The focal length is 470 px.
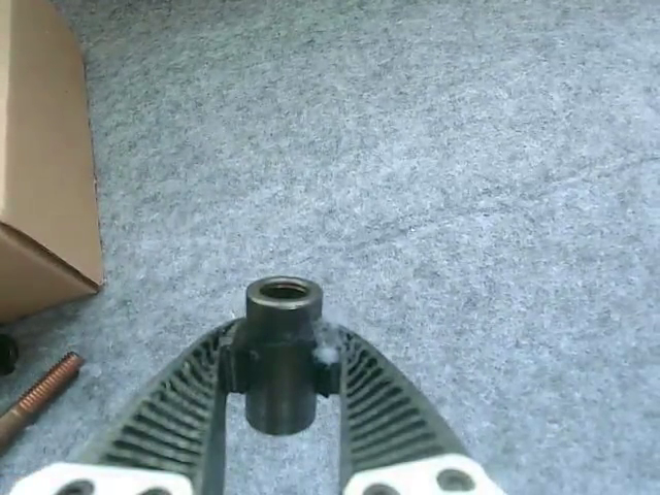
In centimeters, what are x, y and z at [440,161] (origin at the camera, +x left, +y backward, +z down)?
(-5.7, -22.6, -3.8)

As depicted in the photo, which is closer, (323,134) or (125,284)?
(125,284)

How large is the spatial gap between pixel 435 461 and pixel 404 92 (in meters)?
0.208

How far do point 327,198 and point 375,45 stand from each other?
10.5 cm

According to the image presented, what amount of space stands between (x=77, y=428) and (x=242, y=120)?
6.56 inches

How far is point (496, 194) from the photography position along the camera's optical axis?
0.212m

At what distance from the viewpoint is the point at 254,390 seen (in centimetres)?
11.2

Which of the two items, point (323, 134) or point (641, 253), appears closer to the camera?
point (641, 253)

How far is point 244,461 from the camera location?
17.5cm

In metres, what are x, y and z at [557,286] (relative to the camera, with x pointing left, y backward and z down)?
(-0.094, -0.188, 0.019)

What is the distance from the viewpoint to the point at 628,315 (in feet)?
0.586

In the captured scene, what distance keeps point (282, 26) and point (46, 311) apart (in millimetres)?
208

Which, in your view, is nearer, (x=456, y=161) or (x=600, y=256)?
(x=600, y=256)

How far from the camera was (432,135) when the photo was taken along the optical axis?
233 millimetres

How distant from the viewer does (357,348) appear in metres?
0.112

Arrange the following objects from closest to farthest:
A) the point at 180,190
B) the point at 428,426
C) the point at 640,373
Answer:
the point at 428,426, the point at 640,373, the point at 180,190

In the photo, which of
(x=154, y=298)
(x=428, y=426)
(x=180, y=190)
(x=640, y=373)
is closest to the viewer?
(x=428, y=426)

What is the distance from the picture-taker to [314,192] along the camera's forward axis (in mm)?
228

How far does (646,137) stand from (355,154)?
0.435 feet

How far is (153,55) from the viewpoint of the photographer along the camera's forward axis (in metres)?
0.298

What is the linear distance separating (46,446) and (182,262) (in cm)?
9.1

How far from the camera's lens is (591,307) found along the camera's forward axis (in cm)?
18.2

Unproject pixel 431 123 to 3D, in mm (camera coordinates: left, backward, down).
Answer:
(-55, -237, -59)
